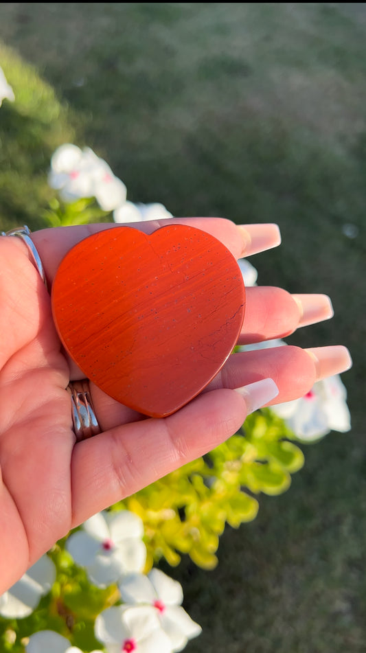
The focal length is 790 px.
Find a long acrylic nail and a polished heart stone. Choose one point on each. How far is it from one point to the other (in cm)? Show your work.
Long acrylic nail: at (330, 360), depth: about 23.9 cm
Polished heart stone: at (150, 312), depth: about 22.4 cm
Offset across the image: about 5.6 cm
Depth offset = 23.9 - 22.4 = 1.5 cm
Total distance = sqrt(offset across the image^2 + depth offset^2) = sqrt(5.6^2 + 1.5^2) = 5.8 cm
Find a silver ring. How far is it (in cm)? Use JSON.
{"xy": [82, 410], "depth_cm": 22.2}
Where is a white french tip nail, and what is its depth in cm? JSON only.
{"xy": [258, 393], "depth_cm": 21.7}
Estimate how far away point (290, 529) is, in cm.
29.1
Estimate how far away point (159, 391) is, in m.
0.22
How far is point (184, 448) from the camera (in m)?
0.21
